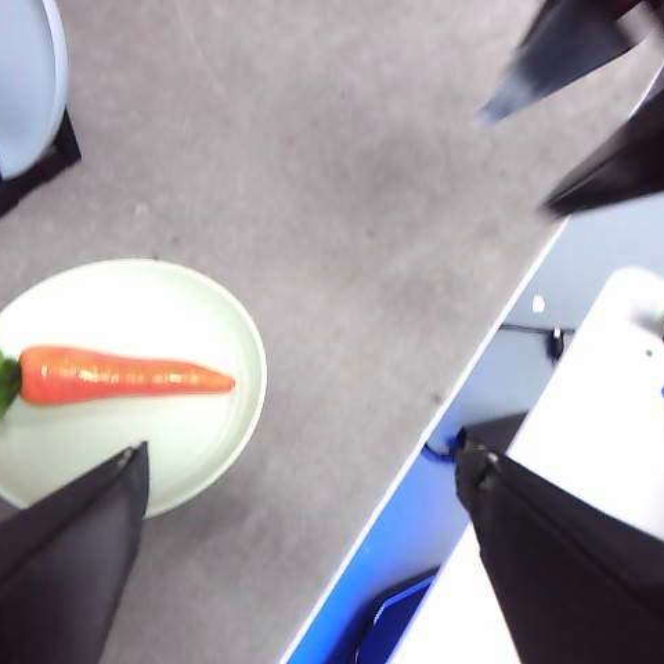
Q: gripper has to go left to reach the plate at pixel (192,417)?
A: Yes.
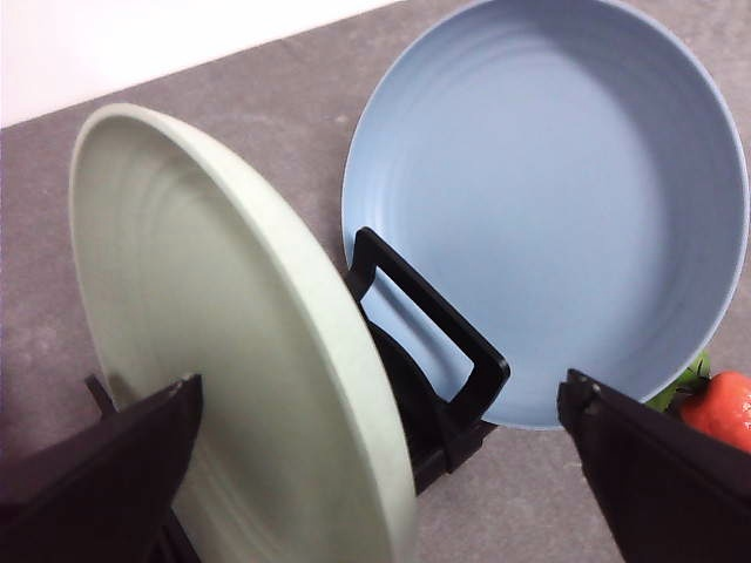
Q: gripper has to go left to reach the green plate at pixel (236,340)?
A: Yes.
